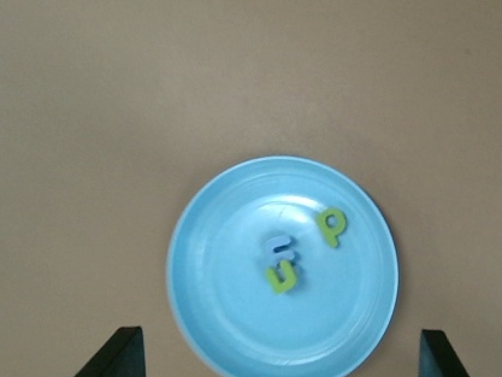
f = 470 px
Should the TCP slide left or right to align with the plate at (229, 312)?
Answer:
The plate at (229, 312)? left.
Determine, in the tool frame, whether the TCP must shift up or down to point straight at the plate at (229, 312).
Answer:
It's down in the gripper's frame.
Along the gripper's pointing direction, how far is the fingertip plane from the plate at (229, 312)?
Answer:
Around 251 millimeters to go.
